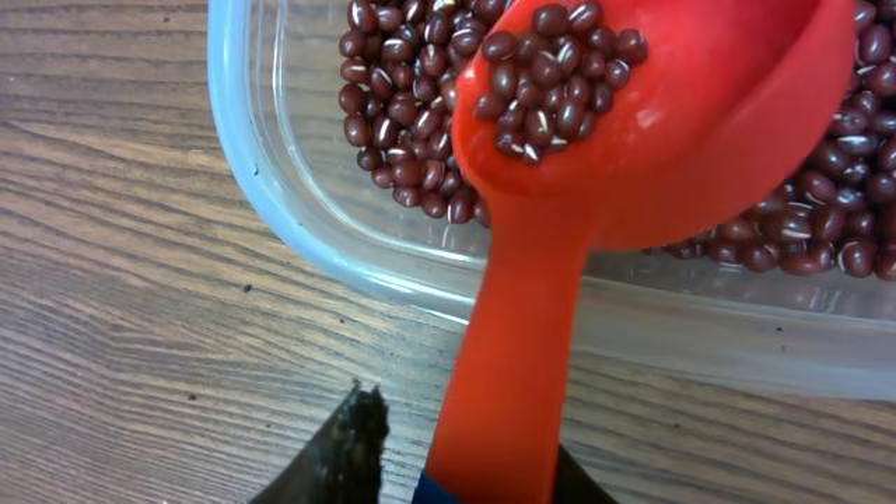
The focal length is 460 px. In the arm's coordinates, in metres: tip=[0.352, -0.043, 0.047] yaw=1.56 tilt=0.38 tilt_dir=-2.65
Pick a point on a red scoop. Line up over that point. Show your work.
Red scoop: pixel (506, 349)
Where the gripper would land: (477, 341)
Offset right in the image ≈ 0.014 m
Offset up in the image ≈ 0.023 m
Image right, in the arm's axes = (cos(yaw), sin(yaw)) = (cos(1.56), sin(1.56)) = (0.011, 1.000)
Image up, in the arm's axes = (-sin(yaw), cos(yaw)) = (-1.000, 0.011)
Move = offset right × image right + offset up × image up = 0.014 × (0.011, 1.000) + 0.023 × (-1.000, 0.011) = (-0.023, 0.014) m
Goal = tip + move = (0.352, -0.043) + (-0.023, 0.014) = (0.329, -0.029) m
Length of the move = √((-0.023)² + 0.014²) = 0.027 m
Lined up already (within 0.02 m)? 0.027 ≥ 0.02, so no
